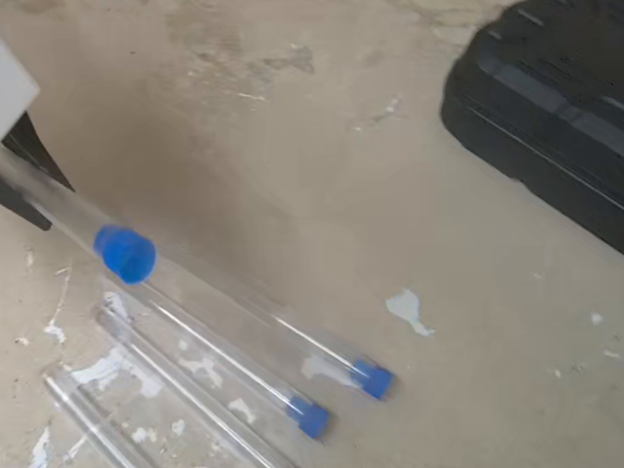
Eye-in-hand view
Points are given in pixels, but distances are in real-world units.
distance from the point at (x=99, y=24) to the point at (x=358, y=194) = 268 millimeters
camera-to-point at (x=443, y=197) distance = 437 millimeters
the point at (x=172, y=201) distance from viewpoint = 394 millimeters
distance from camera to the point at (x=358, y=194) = 426 millimeters
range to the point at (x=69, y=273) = 346 millimeters
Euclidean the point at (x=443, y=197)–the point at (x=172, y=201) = 187 millimeters
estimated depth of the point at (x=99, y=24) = 488 millimeters
